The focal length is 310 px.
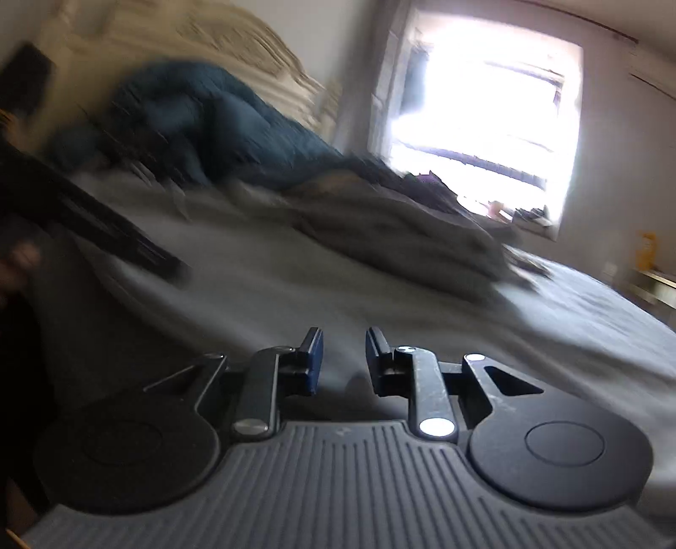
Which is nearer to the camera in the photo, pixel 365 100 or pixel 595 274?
pixel 595 274

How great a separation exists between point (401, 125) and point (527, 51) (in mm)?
1490

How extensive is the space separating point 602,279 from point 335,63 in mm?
2639

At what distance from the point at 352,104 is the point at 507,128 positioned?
4.695ft

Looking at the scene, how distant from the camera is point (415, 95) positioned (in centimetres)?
249.7

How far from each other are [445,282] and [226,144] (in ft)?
2.672

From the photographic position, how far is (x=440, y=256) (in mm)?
338

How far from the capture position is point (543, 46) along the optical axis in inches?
72.36

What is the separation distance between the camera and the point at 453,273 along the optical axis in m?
0.335

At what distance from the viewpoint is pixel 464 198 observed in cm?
271.4

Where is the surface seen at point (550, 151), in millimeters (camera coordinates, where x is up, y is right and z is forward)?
(1062, 1985, 2342)

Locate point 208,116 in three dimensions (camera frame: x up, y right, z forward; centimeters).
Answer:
(47.2, -42.3, 86.6)

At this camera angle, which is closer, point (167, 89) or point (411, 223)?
point (411, 223)

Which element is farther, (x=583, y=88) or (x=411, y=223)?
(x=583, y=88)

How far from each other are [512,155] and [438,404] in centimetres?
314.7

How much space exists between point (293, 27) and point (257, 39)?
1.210 ft

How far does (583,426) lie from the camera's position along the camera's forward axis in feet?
0.152

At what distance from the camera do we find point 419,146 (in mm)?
2760

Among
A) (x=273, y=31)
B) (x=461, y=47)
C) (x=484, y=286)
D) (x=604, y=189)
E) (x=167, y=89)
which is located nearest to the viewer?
(x=484, y=286)

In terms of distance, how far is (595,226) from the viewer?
1.785 meters

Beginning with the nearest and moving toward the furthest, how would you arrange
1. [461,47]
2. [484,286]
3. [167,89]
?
[484,286]
[167,89]
[461,47]

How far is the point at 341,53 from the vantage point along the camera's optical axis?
2.077 meters

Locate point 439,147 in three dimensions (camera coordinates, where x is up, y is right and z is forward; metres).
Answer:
(1.092, 0.924, 2.700)
